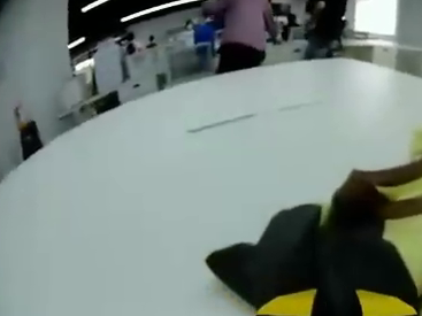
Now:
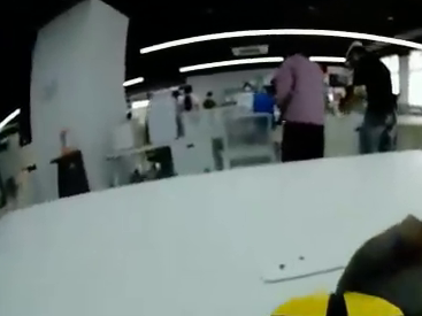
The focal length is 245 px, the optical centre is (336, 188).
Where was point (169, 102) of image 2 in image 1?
[113, 48]
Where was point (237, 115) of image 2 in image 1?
[179, 48]
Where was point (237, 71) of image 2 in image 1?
[179, 12]
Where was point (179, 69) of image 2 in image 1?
[121, 19]
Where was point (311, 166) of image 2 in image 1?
[240, 72]
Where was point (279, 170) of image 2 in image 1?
[213, 78]
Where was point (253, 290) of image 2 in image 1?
[181, 136]
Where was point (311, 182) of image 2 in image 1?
[237, 80]
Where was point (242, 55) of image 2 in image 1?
out of view
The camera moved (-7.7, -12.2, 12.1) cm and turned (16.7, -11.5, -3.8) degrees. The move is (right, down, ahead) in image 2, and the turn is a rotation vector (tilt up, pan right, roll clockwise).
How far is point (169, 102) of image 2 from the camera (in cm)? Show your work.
Match in image 1: (113, 48)
Lens distortion: too large to triangulate
Depth by eye: about 169.7 cm
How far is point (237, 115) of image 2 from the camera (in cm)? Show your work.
Match in image 1: (179, 48)
Lens distortion: too large to triangulate
Depth by eye: about 195.3 cm
